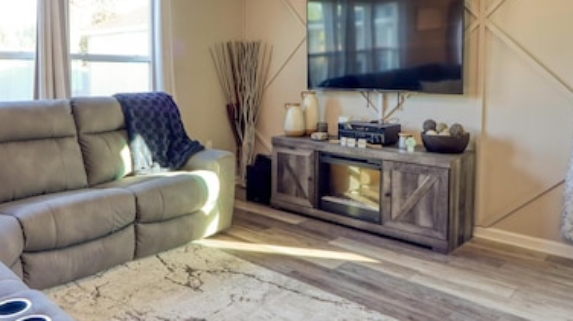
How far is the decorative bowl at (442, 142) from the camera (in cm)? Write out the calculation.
Endpoints: (421, 141), (469, 141)
Physical span ≈ 35.1 cm
Span in the image = 469 - 421 = 48 px
Focal length ≈ 520 px
Depth = focal length × physical span / span in the image = 520 × 35.1 / 48 = 380.2 cm
